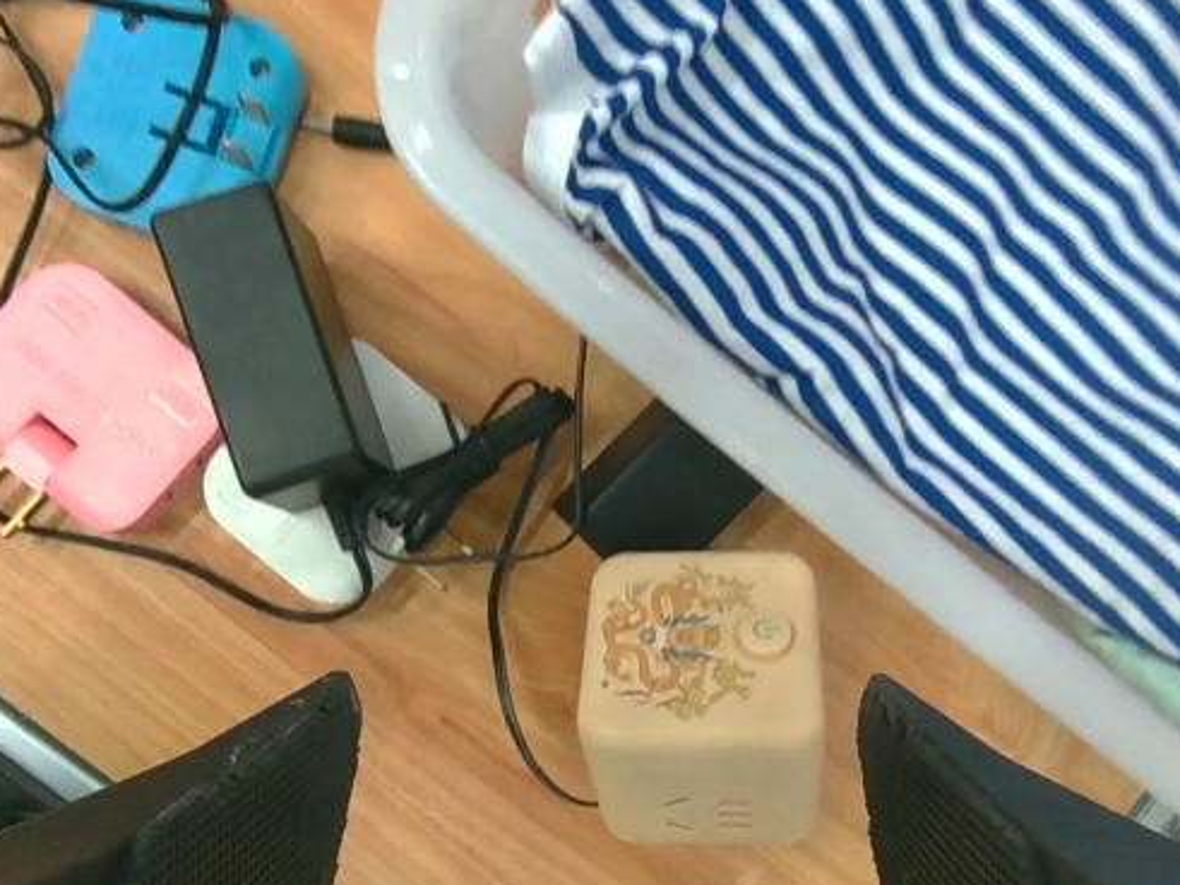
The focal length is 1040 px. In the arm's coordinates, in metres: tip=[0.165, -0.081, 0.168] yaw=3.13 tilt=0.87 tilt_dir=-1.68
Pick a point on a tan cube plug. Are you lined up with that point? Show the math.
Tan cube plug: pixel (698, 693)
Spot straight below the gripper: (563, 629)
Gap right in the image ≈ 0.029 m
Gap up in the image ≈ -0.011 m
Image right, in the arm's axes = (cos(yaw), sin(yaw)) = (cos(3.13), sin(3.13)) = (-1.000, 0.012)
Image up, in the arm's axes = (-sin(yaw), cos(yaw)) = (-0.012, -1.000)
Move = gap right · image right + gap up · image up = 0.029 · (-1.000, 0.012) + (-0.011) · (-0.012, -1.000) = (-0.029, 0.011) m
Target = tip + move = (0.165, -0.081) + (-0.029, 0.011) = (0.136, -0.070) m
Length of the move = √((-0.029)² + 0.011²) = 0.031 m
Lined up (within 0.02 m)? 0.031 ≥ 0.02, so no
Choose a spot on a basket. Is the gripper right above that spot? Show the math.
Basket: pixel (791, 477)
Spot straight below the gripper: (563, 629)
Gap right in the image ≈ 0.042 m
Gap up in the image ≈ 0.037 m
Image right, in the arm's axes = (cos(yaw), sin(yaw)) = (cos(3.13), sin(3.13)) = (-1.000, 0.012)
Image up, in the arm's axes = (-sin(yaw), cos(yaw)) = (-0.012, -1.000)
Move = gap right · image right + gap up · image up = 0.042 · (-1.000, 0.012) + 0.037 · (-0.012, -1.000) = (-0.042, -0.036) m
Target = tip + move = (0.165, -0.081) + (-0.042, -0.036) = (0.123, -0.117) m
Length of the move = √((-0.042)² + (-0.036)²) = 0.055 m
Lined up (within 0.02 m)? 0.055 ≥ 0.02, so no
